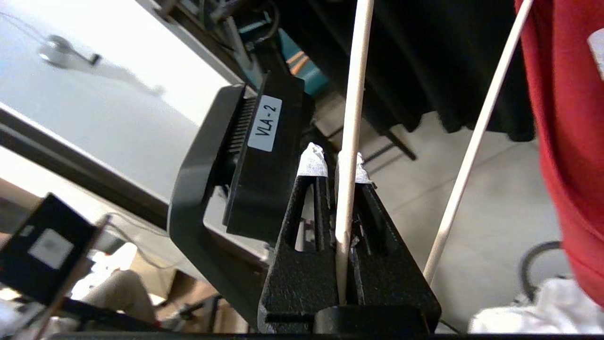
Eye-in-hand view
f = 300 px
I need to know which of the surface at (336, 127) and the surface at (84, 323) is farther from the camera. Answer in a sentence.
That would be the surface at (336, 127).
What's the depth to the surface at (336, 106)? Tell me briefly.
Depth: 68.1 in.
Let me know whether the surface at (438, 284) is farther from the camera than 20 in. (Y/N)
Y
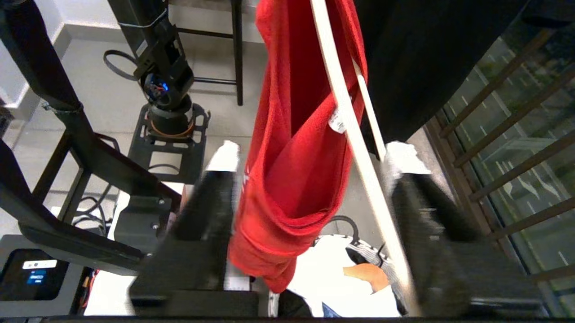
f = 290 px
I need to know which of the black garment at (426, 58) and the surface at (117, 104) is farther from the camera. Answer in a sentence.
That would be the surface at (117, 104).
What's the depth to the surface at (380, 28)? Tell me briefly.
Depth: 19.7 in.
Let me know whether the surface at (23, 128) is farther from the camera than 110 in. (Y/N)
N
